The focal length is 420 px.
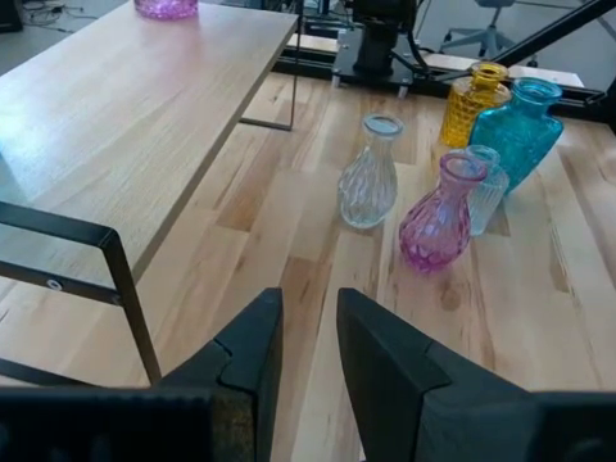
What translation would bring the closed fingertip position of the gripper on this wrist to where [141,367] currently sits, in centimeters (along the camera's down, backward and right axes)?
(8.4, -19.6, -12.9)

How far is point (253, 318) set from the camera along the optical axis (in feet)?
0.272

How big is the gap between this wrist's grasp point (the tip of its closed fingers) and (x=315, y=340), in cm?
24.1

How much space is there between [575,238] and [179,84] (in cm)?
43.2

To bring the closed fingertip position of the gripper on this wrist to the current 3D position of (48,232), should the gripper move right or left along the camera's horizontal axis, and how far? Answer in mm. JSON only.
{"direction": "left", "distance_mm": 105}

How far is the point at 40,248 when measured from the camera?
193 mm

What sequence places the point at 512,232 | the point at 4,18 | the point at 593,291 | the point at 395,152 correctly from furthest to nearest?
the point at 4,18 > the point at 395,152 > the point at 512,232 > the point at 593,291

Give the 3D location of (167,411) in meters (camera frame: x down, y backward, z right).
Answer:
(0.015, -0.033, -0.012)

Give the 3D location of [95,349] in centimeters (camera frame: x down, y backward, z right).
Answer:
(9.3, -31.2, -16.6)

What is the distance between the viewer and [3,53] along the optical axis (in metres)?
2.518

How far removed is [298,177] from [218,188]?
9.5cm

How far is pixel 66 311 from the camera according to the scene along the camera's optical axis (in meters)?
0.332

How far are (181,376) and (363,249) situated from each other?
36.7 cm

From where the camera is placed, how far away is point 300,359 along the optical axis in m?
0.326

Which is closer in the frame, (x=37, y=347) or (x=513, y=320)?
(x=37, y=347)

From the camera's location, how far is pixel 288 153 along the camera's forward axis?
1.740 ft

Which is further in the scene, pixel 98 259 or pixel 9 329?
pixel 9 329

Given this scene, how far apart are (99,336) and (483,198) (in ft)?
1.214

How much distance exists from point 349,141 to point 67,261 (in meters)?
0.432

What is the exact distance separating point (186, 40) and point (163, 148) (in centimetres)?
18.6

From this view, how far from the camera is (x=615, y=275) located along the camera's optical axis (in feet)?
1.412

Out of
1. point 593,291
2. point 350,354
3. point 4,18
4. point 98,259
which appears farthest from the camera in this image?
point 4,18

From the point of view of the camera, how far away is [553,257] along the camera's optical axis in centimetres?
44.0

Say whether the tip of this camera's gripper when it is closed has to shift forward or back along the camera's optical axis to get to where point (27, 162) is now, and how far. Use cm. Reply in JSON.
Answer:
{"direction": "forward", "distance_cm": 13.0}

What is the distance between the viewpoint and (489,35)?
3.045 metres

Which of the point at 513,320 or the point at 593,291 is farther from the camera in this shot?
the point at 593,291

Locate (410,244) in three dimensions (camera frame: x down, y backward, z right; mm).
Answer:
(12, -390, 93)
